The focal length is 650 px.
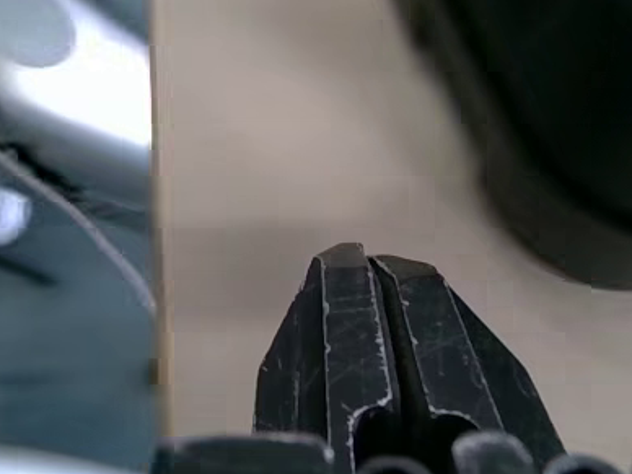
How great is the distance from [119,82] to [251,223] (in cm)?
27.8

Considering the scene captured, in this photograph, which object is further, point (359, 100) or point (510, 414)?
point (359, 100)

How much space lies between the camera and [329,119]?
5.96 inches

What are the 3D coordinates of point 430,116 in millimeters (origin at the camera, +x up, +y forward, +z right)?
(29, 156, 28)

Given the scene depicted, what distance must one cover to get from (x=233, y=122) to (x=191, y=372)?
5.9cm

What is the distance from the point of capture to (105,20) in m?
0.382

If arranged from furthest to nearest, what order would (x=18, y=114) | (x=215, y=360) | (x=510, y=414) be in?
(x=18, y=114) → (x=215, y=360) → (x=510, y=414)

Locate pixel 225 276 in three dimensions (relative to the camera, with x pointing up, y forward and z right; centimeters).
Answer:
(-0.8, 12.9, -1.8)

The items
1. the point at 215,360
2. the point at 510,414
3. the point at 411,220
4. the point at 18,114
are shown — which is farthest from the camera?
the point at 18,114

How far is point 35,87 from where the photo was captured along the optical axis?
0.340 meters

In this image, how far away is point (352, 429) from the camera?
6.1 cm

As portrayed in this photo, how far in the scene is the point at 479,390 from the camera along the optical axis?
6.6 cm

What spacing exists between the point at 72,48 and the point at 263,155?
264mm

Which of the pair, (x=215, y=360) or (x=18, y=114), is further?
(x=18, y=114)

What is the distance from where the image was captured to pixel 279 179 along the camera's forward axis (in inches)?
5.58

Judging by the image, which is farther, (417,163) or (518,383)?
(417,163)

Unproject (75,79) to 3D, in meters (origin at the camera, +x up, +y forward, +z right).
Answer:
(0.087, 0.359, -0.132)

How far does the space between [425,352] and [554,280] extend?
0.079 meters

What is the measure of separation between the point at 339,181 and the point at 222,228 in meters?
0.029

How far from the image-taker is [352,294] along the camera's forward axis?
78mm

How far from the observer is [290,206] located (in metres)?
0.140

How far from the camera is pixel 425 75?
16.1cm

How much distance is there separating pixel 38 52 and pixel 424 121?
0.875ft
